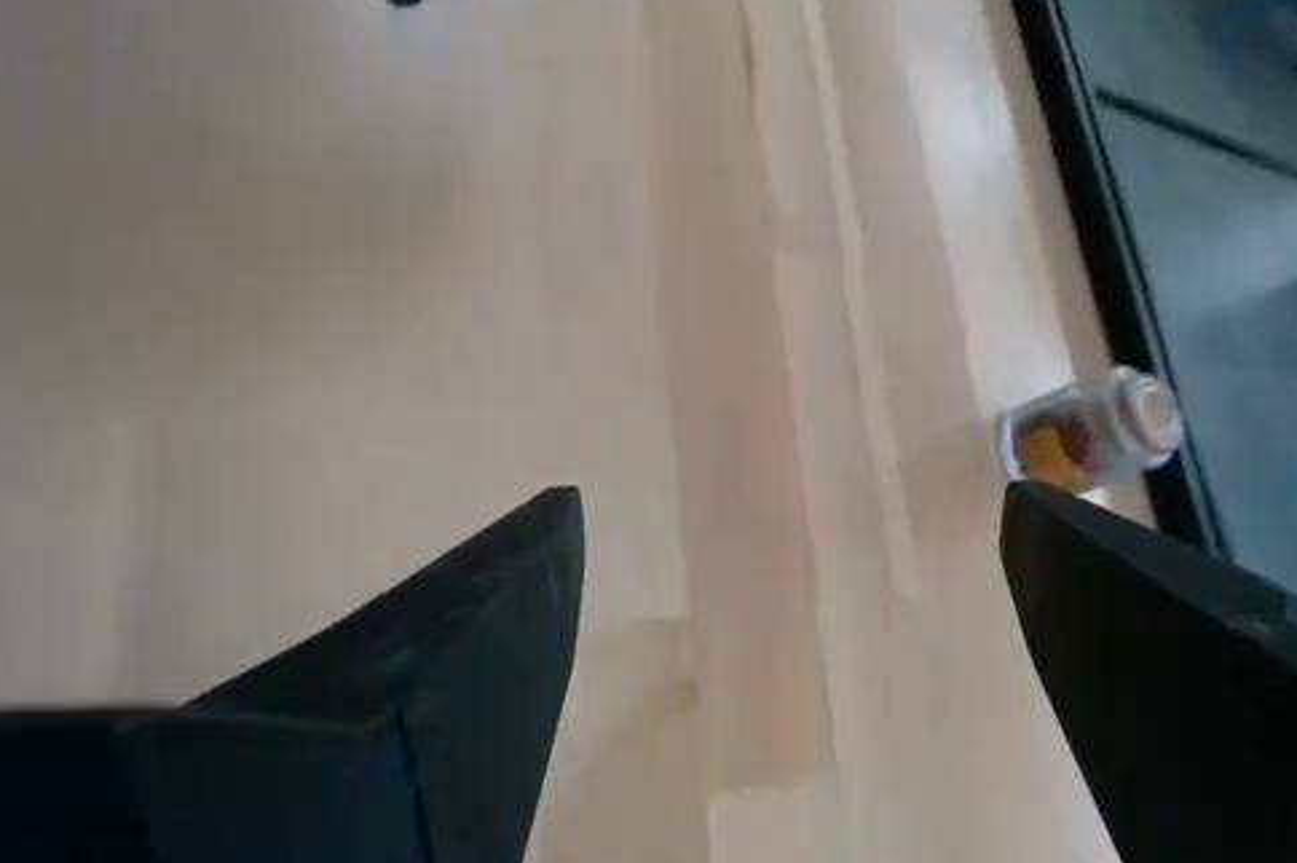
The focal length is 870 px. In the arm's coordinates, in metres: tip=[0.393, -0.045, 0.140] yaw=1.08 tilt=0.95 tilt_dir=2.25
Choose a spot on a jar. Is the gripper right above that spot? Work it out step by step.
Jar: at (1091, 435)
Where the gripper would land: (476, 686)
Offset right in the picture ≈ 0.207 m
Offset up in the picture ≈ 0.100 m
Picture right, in the arm's axes = (cos(yaw), sin(yaw)) = (cos(1.08), sin(1.08)) = (0.471, 0.882)
Picture up, in the arm's axes = (-sin(yaw), cos(yaw)) = (-0.882, 0.471)
Move = offset right × picture right + offset up × picture up = 0.207 × (0.471, 0.882) + 0.100 × (-0.882, 0.471) = (0.009, 0.230) m
New position = tip + move = (0.393, -0.045) + (0.009, 0.230) = (0.402, 0.185) m
Distance to move = √(0.009² + 0.230²) = 0.230 m
Lined up (within 0.02 m)? 0.230 ≥ 0.02, so no
